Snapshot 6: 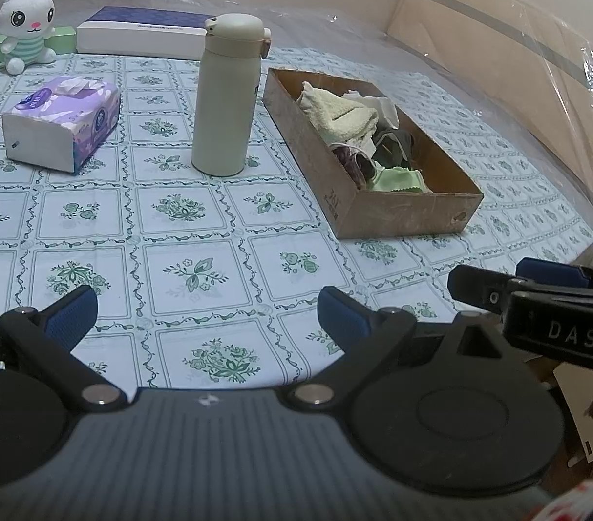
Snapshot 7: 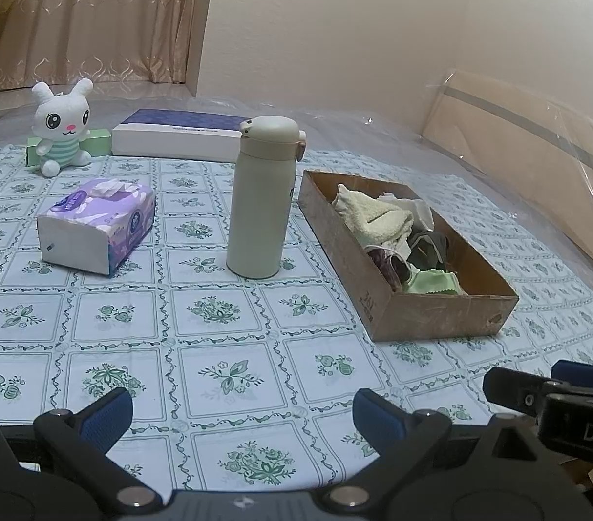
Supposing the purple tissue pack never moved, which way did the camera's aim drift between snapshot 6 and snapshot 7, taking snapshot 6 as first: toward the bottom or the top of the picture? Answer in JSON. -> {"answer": "the top"}
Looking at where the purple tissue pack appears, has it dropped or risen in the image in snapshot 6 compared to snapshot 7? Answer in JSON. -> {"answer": "risen"}
